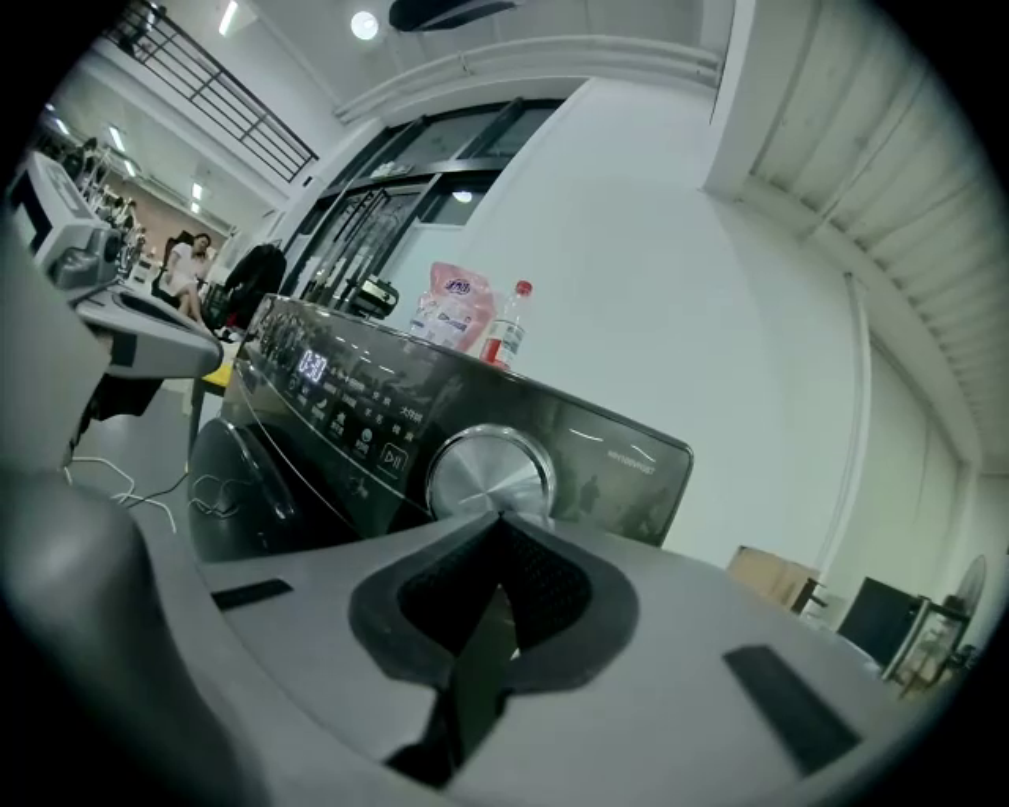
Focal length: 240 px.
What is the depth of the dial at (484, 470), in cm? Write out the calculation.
True span ≈ 6.8 cm
Edge pixels: (430, 472), (553, 468)
Span in pixels = √((553 - 430)² + (472 - 468)²) = 123 px
Depth = focal length · true span / span in pixels = 240 · 6.8 / 123 = 13.3 cm
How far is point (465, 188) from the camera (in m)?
1.70
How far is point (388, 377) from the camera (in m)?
0.15
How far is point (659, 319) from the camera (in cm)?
81.7
